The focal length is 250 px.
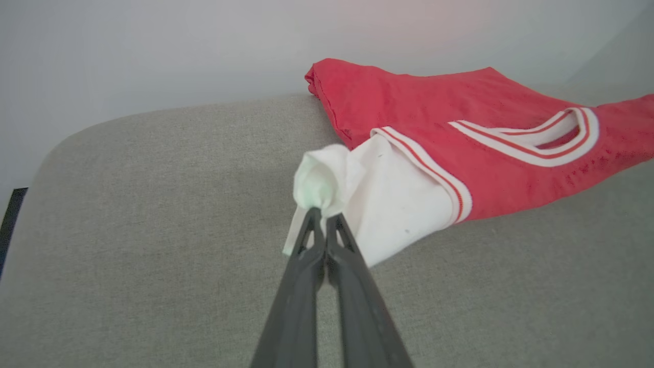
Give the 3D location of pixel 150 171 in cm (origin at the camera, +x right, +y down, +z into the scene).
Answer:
(-18.0, -0.6, 25.7)

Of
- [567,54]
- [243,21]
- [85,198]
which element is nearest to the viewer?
[85,198]

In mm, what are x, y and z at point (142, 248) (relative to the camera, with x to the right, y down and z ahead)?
(-161, 64, 218)

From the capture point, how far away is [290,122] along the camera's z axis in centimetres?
30.2

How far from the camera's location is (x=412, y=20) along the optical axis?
0.366m

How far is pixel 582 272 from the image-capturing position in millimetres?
234

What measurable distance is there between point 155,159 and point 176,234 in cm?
9.3

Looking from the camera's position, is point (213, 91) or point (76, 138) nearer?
point (76, 138)

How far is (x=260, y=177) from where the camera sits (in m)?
0.260

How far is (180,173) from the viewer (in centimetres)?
25.7

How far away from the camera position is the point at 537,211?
0.262 metres

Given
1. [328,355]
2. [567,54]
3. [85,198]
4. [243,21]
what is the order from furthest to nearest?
[567,54] → [243,21] → [85,198] → [328,355]

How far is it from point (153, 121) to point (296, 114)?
170 mm

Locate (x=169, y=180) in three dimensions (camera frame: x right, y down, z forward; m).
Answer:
(-0.157, 0.003, 0.253)

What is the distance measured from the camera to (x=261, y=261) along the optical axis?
0.718ft

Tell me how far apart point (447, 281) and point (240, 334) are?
17.9cm

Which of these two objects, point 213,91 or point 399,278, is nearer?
point 399,278

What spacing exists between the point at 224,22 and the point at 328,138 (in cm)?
20.7

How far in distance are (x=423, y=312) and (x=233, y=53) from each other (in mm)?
392

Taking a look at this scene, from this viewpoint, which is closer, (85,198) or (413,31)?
(85,198)

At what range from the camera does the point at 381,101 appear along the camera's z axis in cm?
31.0

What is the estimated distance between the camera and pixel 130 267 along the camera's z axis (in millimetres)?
210

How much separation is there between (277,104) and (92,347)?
0.947ft
